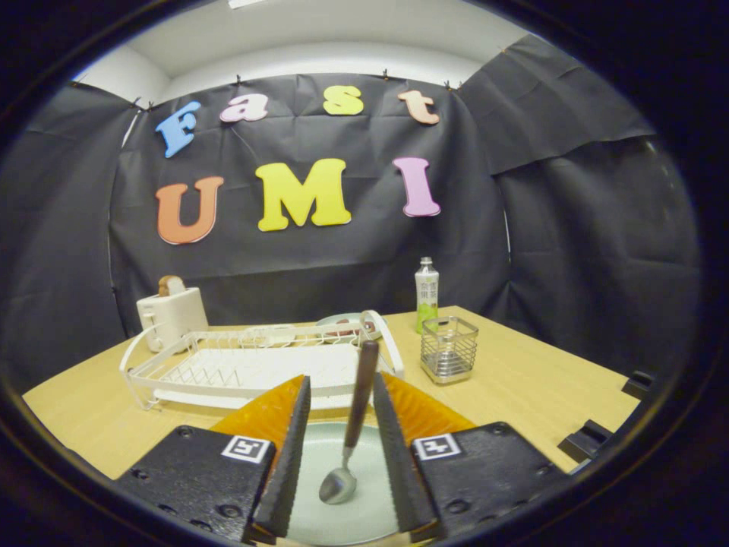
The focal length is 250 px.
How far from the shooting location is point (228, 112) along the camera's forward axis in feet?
2.292

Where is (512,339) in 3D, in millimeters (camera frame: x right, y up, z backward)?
(340, -167, -458)

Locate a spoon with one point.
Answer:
(354, 414)

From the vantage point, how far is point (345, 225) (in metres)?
0.858

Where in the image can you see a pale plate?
(373,502)

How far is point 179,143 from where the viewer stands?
0.654 m

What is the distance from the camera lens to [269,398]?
10.0 cm

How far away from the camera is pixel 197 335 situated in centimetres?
42.0

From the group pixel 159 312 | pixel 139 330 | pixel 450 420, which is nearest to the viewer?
pixel 450 420

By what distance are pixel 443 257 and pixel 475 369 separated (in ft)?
2.036

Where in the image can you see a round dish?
(342, 320)

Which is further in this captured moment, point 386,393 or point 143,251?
point 143,251

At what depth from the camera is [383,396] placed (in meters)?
0.109

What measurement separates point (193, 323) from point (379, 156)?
931 mm

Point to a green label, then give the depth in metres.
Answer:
(427, 292), 0.568 metres

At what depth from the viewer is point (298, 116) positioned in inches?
30.99

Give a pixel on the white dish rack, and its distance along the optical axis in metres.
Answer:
(244, 365), 0.398 metres

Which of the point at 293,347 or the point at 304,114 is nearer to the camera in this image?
the point at 293,347

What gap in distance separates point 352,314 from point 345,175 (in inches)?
22.60

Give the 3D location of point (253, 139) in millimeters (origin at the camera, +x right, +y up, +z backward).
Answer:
(-423, 619, -753)

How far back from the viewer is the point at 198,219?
28.53 inches

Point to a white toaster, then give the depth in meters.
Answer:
(172, 314), 0.431 meters

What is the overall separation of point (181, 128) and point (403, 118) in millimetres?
1010
